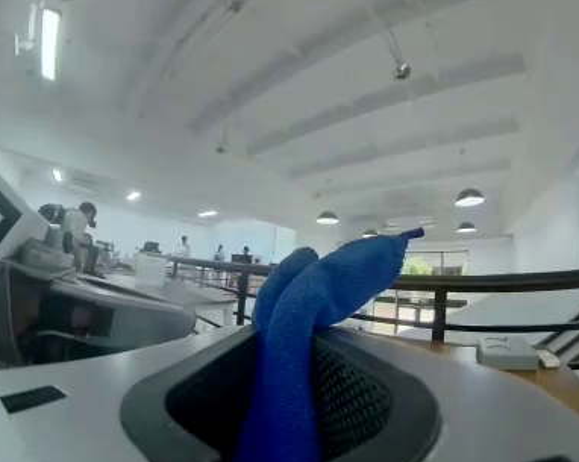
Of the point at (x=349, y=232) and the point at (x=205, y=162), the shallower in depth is the point at (x=205, y=162).
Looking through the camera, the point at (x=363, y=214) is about 6.39 m away.
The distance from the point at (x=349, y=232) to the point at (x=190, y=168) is 4.69 m.
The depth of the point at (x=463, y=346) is 0.77 m.
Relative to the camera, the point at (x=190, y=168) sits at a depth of 3.97 m.
